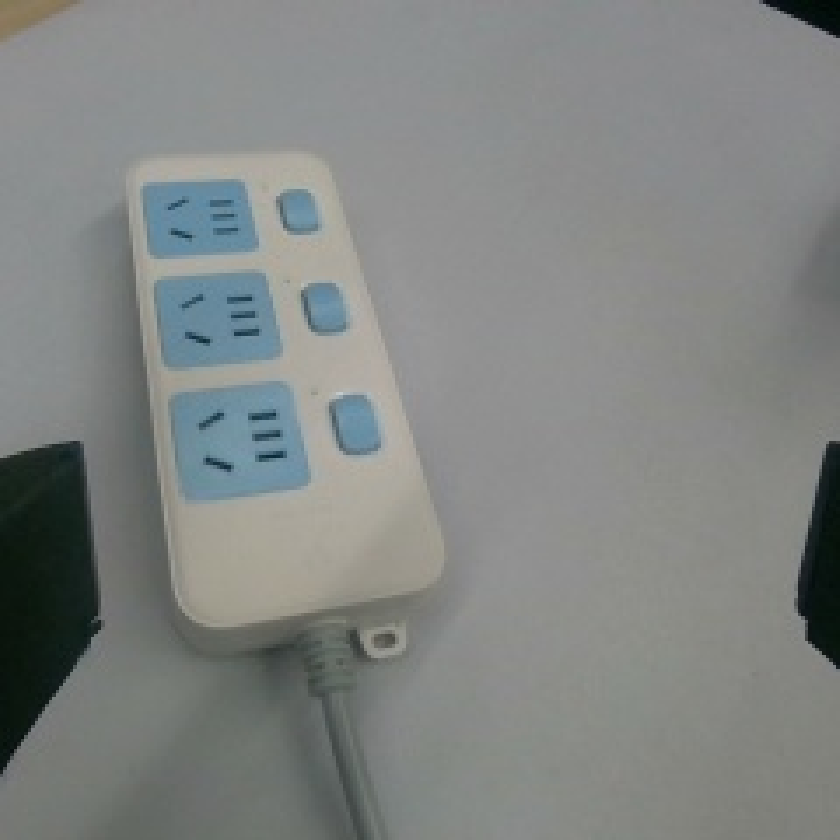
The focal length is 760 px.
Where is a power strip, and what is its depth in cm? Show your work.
Pixel: (299, 509)
Opposite edges: (156, 421), (396, 393)
Apparent span = √((396 − 156)² + (421 − 393)²) = 242 px
Real span ≈ 6.9 cm
Distance = focal length × real span / apparent span = 760 × 6.9 / 242 = 21.7 cm
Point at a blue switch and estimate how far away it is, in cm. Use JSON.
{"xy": [299, 201], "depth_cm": 25.6}
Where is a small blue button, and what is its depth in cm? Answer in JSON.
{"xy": [358, 439], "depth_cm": 21.4}
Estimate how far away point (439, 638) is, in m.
0.220
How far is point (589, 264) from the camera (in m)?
0.307
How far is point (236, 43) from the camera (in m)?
0.342
